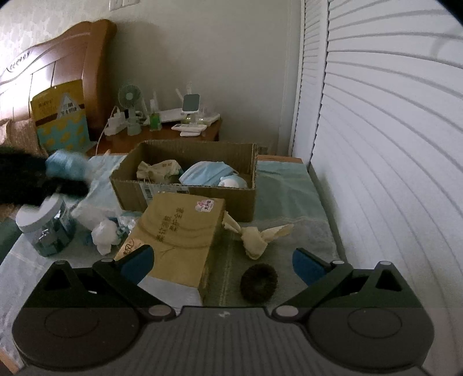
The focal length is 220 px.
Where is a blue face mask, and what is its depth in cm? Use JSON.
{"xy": [205, 173], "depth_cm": 35.1}
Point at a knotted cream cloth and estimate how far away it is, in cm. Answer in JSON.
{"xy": [256, 242], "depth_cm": 25.4}
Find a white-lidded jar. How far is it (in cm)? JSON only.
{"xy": [49, 226], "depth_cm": 23.7}
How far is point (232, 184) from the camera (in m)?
0.310
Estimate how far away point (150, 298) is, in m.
0.062
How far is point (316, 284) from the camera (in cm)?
7.0
